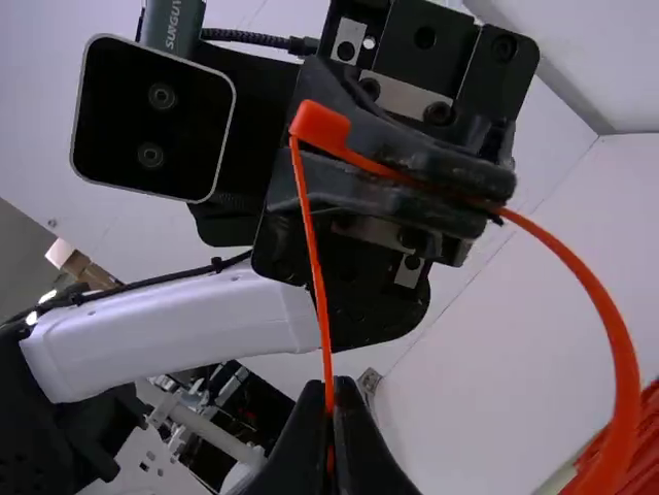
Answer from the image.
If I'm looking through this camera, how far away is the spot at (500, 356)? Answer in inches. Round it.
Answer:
about 23 inches
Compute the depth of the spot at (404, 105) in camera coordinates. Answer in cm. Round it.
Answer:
about 12 centimeters
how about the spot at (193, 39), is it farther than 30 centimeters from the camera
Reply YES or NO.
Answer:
NO
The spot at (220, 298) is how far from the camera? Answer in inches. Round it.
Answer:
about 9 inches
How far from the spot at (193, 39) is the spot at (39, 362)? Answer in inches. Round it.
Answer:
about 9 inches
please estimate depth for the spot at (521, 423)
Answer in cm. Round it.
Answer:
about 48 centimeters
